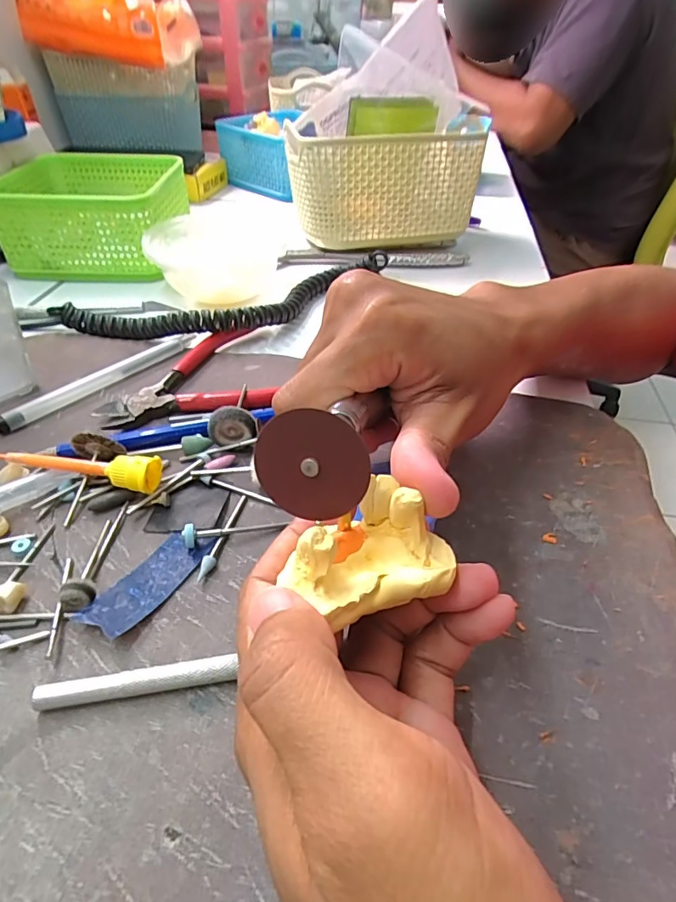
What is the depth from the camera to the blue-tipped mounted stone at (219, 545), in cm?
21.2
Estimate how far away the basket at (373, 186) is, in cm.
44.0
